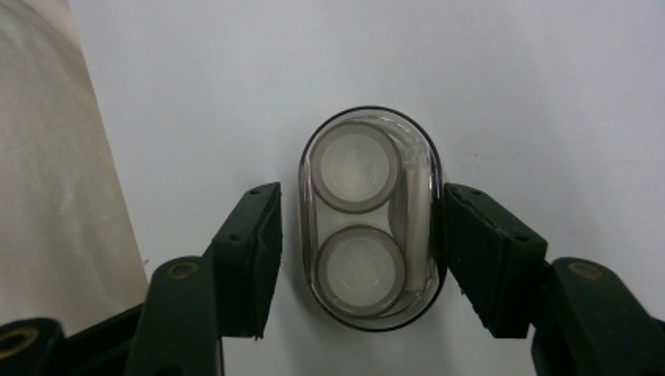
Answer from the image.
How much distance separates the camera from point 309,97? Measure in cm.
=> 11.7 cm
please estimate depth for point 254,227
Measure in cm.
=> 7.1 cm
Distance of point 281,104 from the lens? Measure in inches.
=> 4.6 in
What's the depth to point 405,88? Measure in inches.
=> 4.5 in
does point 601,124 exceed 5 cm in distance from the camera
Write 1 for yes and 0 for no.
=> 1
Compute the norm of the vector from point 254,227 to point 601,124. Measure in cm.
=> 11.7 cm
